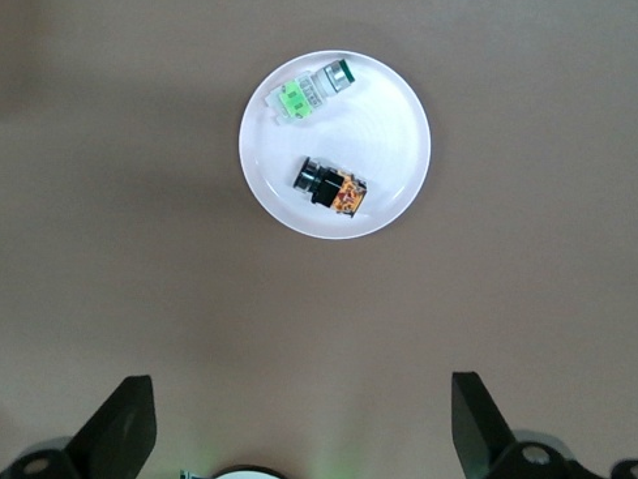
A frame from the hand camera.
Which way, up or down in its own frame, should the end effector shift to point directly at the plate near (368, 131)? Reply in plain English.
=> For pointing at the plate near (368, 131), the required vertical shift in the gripper frame is up.
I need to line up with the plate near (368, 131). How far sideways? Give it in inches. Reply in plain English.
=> With respect to the gripper tips, the lateral displacement of the plate near (368, 131) is 1.8 inches to the right.
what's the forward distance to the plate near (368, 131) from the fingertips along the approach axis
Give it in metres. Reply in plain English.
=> Moving straight along its axis, the tool tip reaches the level of the plate near (368, 131) after 0.341 metres.
